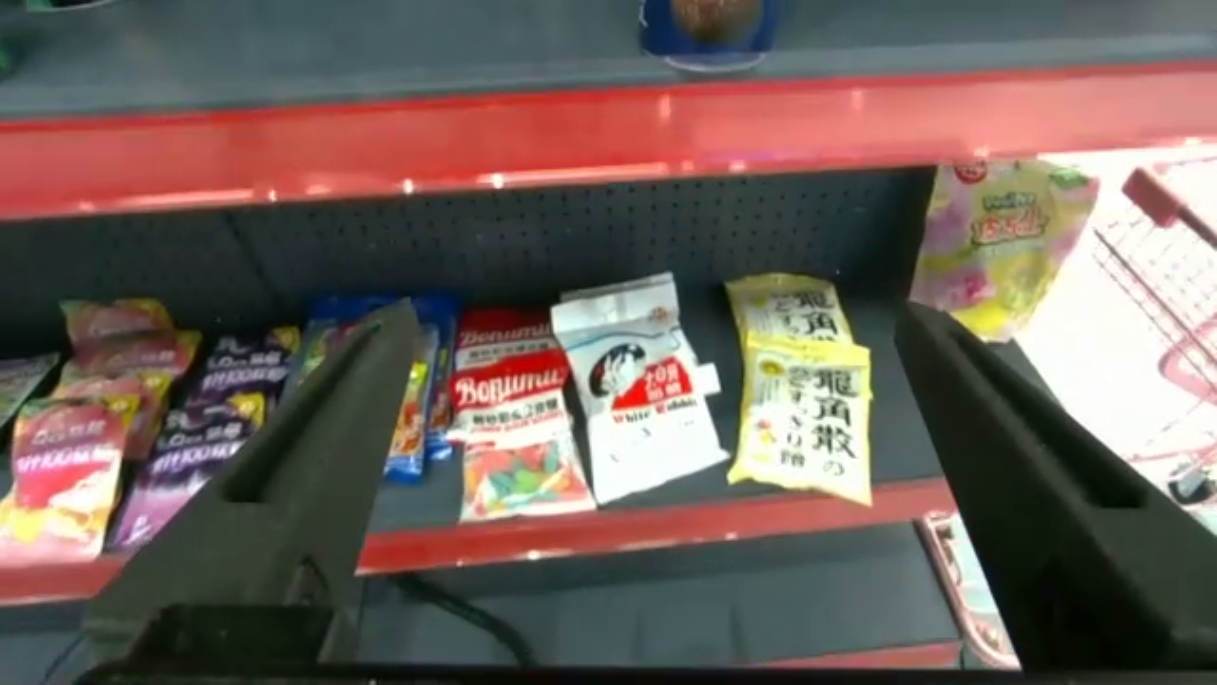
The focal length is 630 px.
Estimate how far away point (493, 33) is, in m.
0.310
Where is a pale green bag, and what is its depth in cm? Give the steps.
Pixel: (999, 238)
Edge pixels: (930, 203), (1059, 268)
Apparent size = √((1059 − 930)² + (268 − 203)²) = 144 px
True size ≈ 16.3 cm
Depth = focal length × true size ÷ apparent size = 630 × 16.3 ÷ 144 = 71.3 cm
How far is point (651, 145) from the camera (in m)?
0.287
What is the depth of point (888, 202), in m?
0.721
